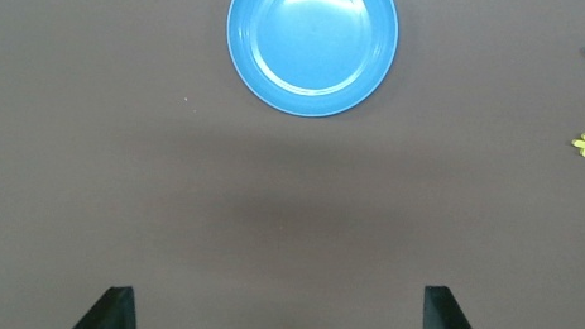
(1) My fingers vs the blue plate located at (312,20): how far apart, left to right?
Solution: 0.010 meters to the right
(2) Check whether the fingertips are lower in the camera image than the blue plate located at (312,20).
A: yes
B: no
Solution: A
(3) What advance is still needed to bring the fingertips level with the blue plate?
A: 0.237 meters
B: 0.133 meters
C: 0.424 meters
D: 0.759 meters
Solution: C
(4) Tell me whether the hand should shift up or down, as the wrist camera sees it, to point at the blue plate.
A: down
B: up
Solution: B
